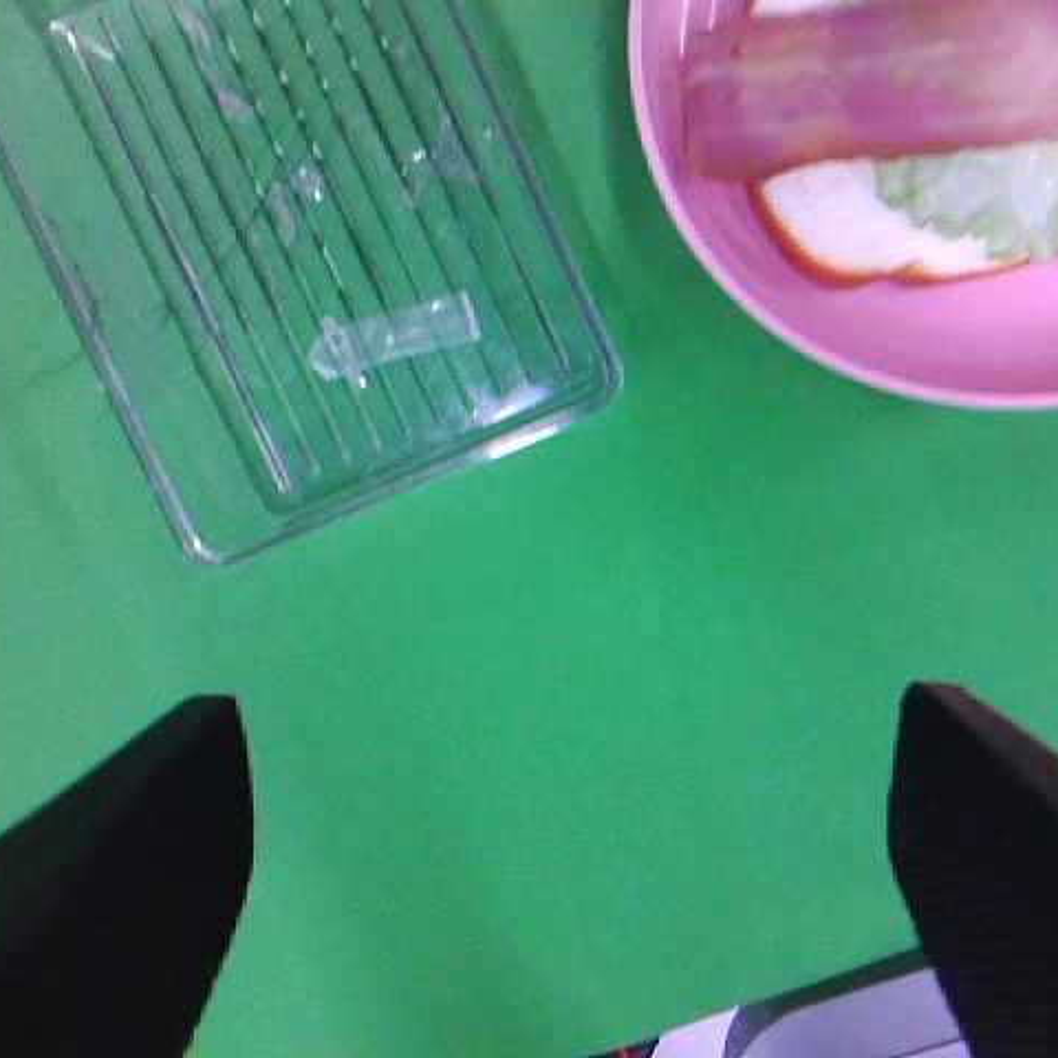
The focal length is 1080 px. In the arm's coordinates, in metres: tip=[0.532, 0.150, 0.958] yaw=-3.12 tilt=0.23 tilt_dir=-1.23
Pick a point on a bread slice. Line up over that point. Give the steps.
Bread slice: pixel (823, 210)
Spot straight below the gripper: (607, 480)
Offset right in the image ≈ 0.060 m
Offset up in the image ≈ 0.082 m
Image right, in the arm's axes = (cos(yaw), sin(yaw)) = (cos(-3.12), sin(-3.12)) = (-1.000, -0.022)
Image up, in the arm's axes = (-sin(yaw), cos(yaw)) = (0.022, -1.000)
Move = offset right × image right + offset up × image up = 0.060 × (-1.000, -0.022) + 0.082 × (0.022, -1.000) = (-0.058, -0.083) m
New position = tip + move = (0.532, 0.150) + (-0.058, -0.083) = (0.474, 0.067) m
Distance to move = √((-0.058)² + (-0.083)²) = 0.101 m
Lined up to begin with (within 0.02 m)? 0.101 ≥ 0.02, so no
